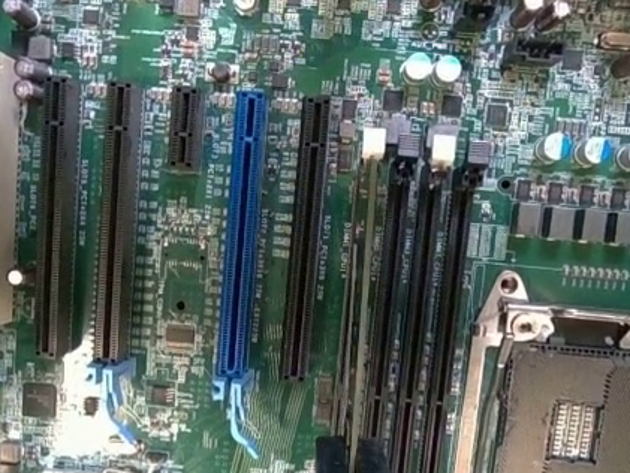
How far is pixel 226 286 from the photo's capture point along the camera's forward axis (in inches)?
7.44

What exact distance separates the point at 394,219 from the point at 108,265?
9.4 cm

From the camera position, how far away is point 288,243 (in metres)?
0.197

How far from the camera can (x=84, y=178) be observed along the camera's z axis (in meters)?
0.197

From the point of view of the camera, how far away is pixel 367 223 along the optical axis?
191 mm

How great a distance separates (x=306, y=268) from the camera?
0.192 m

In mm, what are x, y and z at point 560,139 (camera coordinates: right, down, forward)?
(77, -30, 188)

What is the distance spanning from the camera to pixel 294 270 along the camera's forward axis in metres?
0.192

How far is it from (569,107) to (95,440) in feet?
0.641

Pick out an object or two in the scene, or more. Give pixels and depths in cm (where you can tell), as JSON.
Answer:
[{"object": "thin green ram stick", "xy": [362, 313]}, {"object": "silver processor socket", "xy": [581, 410], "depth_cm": 19.5}]

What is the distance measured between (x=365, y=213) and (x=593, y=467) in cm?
11.6

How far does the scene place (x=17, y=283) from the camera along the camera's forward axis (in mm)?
187

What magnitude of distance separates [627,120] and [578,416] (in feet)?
0.324

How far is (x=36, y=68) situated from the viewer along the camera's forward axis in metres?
0.189

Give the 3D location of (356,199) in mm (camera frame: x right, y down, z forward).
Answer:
(14, -12, 196)
